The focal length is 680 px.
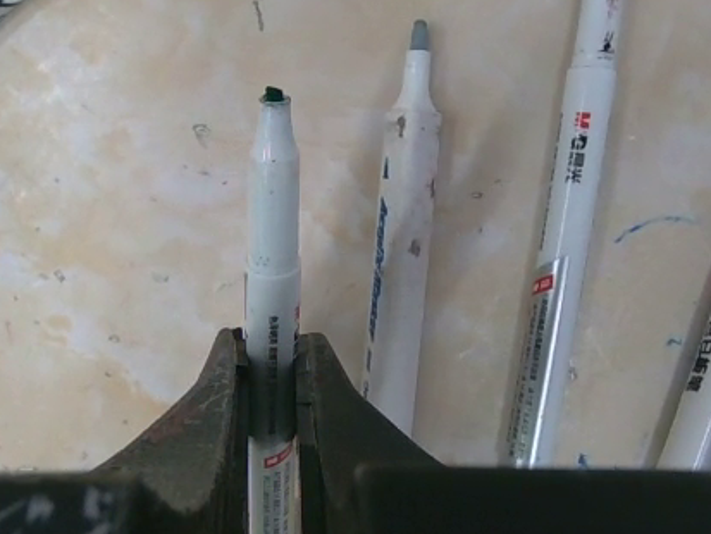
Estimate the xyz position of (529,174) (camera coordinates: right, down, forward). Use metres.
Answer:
(0.040, -0.021, 0.159)

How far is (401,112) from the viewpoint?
0.150 meters

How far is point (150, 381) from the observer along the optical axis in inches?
6.93

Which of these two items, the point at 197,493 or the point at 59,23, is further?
the point at 59,23

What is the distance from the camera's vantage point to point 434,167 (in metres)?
0.155

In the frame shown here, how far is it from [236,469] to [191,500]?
0.026 metres

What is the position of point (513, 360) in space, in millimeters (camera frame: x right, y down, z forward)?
(38, 22, 166)

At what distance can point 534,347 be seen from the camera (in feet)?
0.519

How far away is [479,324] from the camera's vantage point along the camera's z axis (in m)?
0.165

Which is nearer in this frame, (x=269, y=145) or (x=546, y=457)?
(x=269, y=145)

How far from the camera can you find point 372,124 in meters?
0.160

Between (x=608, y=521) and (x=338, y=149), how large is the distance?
0.442 feet

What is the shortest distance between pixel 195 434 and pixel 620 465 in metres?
0.124

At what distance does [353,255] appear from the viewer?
16.5 cm

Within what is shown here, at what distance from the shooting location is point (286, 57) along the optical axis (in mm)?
159

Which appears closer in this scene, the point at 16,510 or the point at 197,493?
the point at 16,510

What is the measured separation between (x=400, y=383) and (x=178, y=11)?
0.104 meters

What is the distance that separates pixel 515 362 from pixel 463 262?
2.7 cm

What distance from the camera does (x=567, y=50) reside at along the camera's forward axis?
0.154 m

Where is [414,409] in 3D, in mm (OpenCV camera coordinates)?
(14, 35, 167)

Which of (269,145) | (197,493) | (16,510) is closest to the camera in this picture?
(16,510)

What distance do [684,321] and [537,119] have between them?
5.7cm

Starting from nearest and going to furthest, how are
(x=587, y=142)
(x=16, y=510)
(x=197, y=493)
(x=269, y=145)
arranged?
1. (x=16, y=510)
2. (x=197, y=493)
3. (x=269, y=145)
4. (x=587, y=142)
